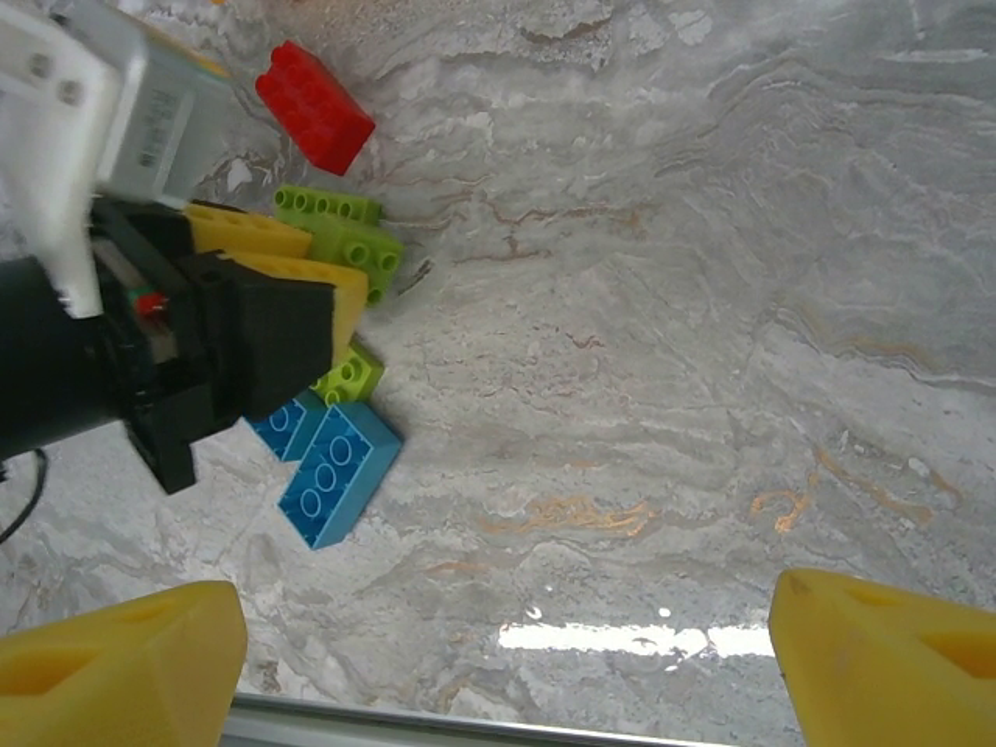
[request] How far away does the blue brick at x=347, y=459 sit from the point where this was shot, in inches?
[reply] 10.6 in
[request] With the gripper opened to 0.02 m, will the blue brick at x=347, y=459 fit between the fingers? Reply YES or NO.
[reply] NO
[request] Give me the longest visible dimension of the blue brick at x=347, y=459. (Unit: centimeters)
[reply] 6.8 cm
